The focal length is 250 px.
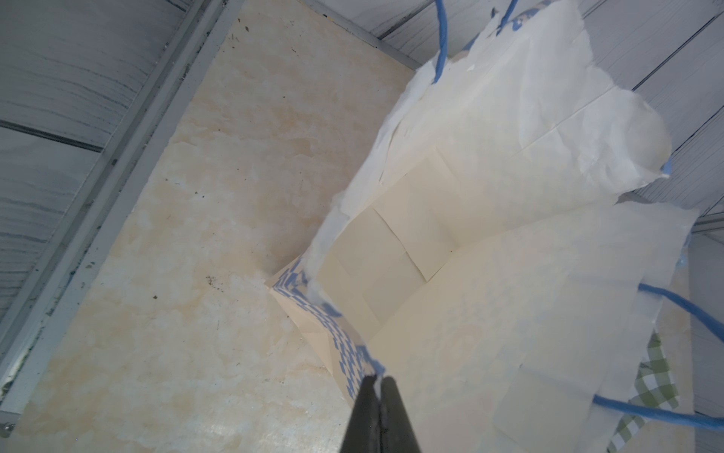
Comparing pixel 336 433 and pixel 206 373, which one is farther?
pixel 336 433

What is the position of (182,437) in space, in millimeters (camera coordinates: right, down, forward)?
(-213, 207, 283)

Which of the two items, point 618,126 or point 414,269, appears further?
point 414,269

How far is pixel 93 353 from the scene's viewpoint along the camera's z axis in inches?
10.71

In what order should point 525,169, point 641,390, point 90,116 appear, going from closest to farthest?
point 525,169 < point 90,116 < point 641,390

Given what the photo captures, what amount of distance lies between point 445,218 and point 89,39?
1.468 feet

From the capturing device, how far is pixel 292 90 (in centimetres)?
38.8

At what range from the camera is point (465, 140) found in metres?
0.268

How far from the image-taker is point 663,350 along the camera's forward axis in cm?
53.5

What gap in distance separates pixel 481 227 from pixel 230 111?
37.8cm

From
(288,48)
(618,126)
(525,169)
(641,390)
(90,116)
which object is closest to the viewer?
(618,126)

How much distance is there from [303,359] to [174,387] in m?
0.144

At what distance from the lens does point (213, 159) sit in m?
0.339

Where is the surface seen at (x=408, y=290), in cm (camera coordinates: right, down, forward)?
(5.8, 7.1, 38.7)

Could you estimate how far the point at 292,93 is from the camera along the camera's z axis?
38.7cm

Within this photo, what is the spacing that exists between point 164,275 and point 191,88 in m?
0.238

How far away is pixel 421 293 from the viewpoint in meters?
0.371

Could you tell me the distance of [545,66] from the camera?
0.610 feet

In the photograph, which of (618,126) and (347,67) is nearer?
(618,126)

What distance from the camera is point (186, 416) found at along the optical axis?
28.7 cm

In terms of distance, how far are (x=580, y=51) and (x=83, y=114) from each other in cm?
45.7

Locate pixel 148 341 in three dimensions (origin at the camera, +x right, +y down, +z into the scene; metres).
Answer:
(-0.255, 0.108, 0.287)
